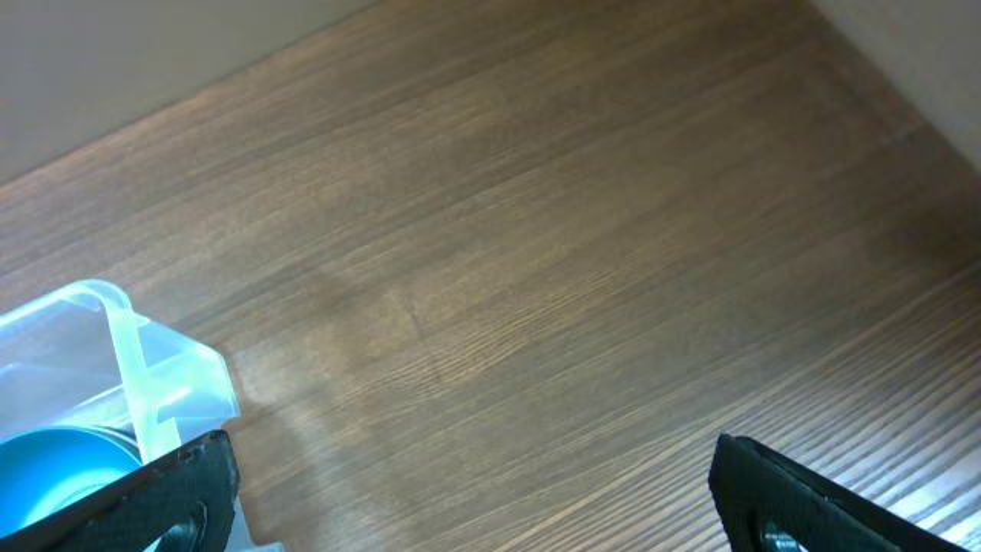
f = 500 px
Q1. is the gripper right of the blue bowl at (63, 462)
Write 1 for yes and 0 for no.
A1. 1

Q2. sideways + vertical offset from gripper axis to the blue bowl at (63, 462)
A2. left 0.302 metres / down 0.196 metres

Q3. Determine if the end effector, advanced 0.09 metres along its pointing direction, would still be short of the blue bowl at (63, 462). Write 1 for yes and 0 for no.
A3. 1

